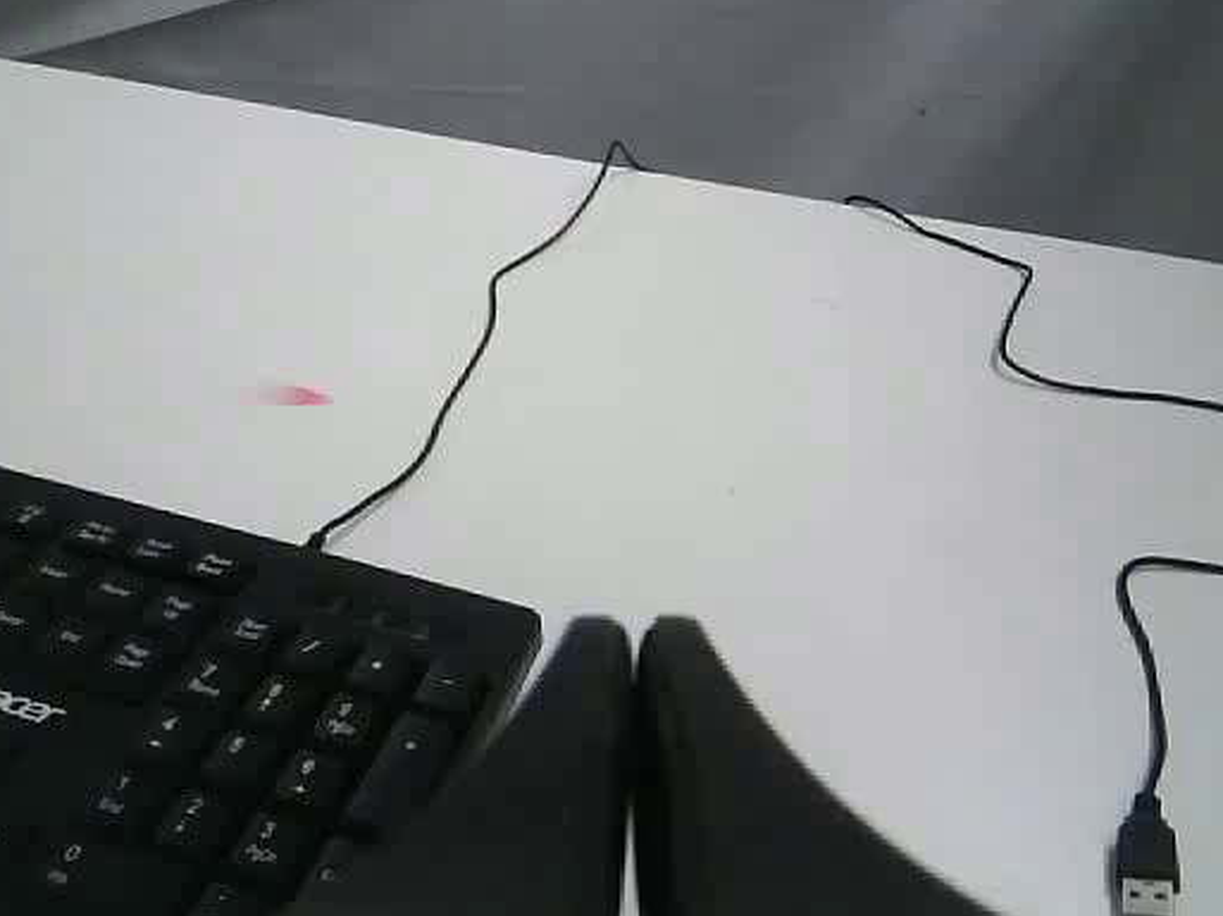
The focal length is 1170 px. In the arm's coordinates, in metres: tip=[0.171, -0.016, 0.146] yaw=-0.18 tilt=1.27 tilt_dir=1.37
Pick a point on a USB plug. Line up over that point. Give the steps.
USB plug: pixel (1145, 876)
Spot straight below the gripper: below the image
Error right in the image ≈ 0.154 m
Error up in the image ≈ 0.102 m
Image right, in the arm's axes = (cos(yaw), sin(yaw)) = (cos(-0.18), sin(-0.18)) = (0.984, -0.179)
Image up, in the arm's axes = (-sin(yaw), cos(yaw)) = (0.179, 0.984)
Move = error right * image right + error up * image up = 0.154 * (0.984, -0.179) + 0.102 * (0.179, 0.984) = (0.170, 0.073) m
Goal = tip + move = (0.171, -0.016) + (0.170, 0.073) = (0.341, 0.057) m
Length of the move = sqrt(0.170^2 + 0.073^2) = 0.185 m
Already lined up (within 0.02 m)? 0.185 >= 0.02, so no
